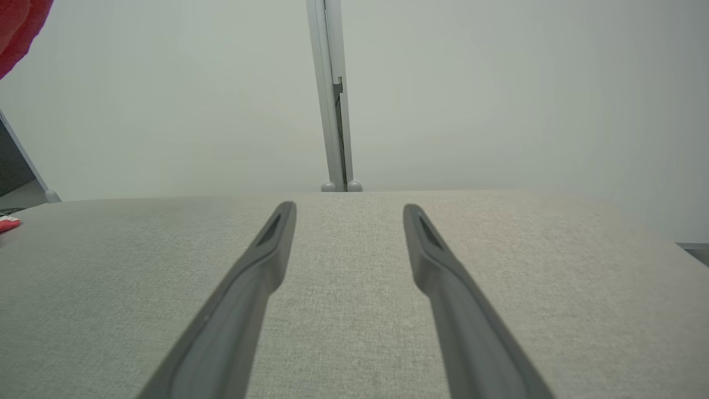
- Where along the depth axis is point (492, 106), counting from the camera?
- 22.9 inches
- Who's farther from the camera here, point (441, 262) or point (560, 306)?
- point (560, 306)
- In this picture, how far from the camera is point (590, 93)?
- 21.4 inches
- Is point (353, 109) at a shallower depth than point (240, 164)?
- yes
